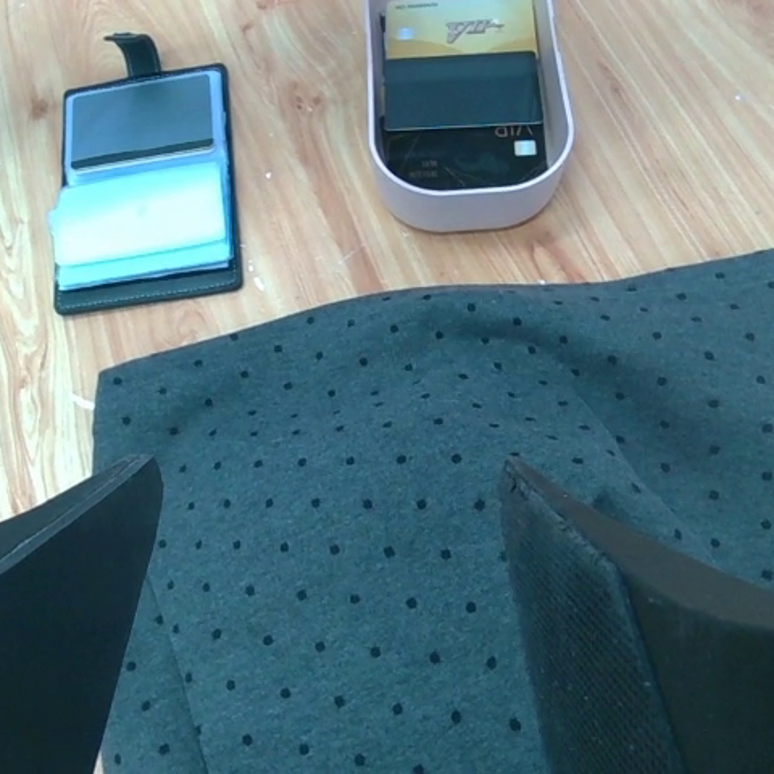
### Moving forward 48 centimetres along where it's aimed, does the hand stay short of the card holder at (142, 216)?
No

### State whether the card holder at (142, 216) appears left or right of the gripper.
Left

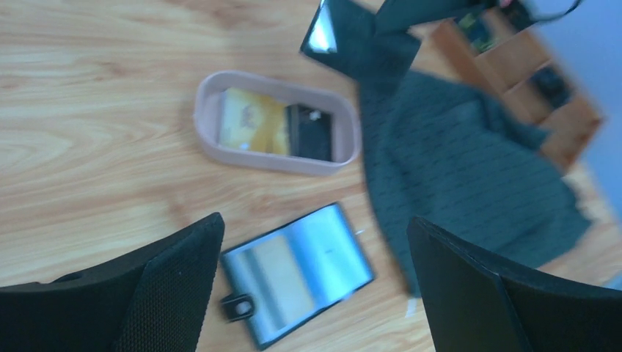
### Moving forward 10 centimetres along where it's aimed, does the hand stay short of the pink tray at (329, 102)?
Yes

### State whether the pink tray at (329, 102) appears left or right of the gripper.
Right

